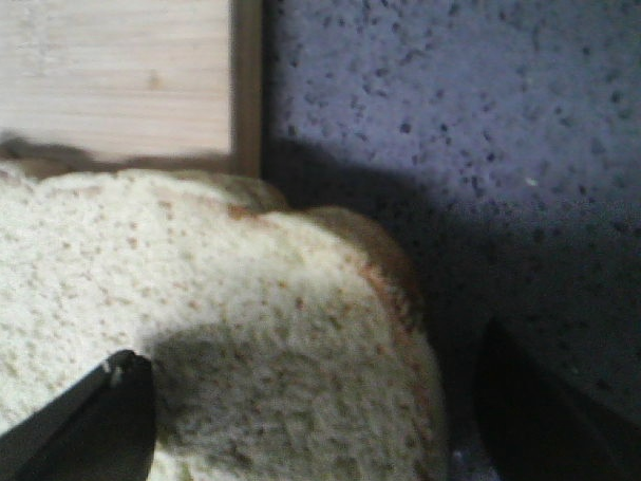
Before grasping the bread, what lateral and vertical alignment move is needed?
left 9 mm, then up 16 mm
